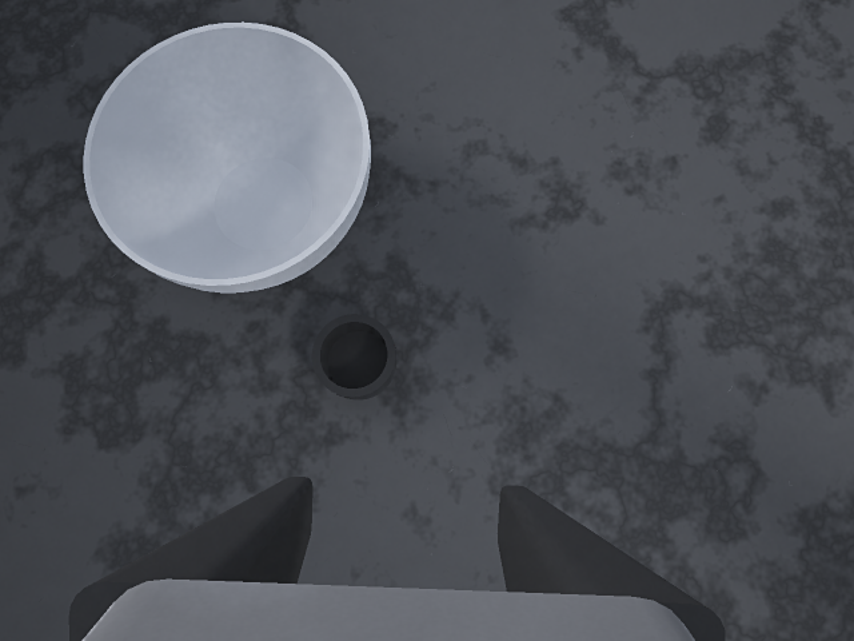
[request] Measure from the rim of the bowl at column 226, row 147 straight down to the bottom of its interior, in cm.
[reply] 7.7 centimetres
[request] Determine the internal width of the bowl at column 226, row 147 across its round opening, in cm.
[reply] 15.3 centimetres
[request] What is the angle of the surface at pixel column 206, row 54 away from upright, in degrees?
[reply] 9 degrees
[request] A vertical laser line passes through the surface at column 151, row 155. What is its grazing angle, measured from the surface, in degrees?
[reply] 31 degrees
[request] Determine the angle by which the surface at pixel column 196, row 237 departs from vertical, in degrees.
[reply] 46 degrees
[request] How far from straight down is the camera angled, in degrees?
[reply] 13 degrees
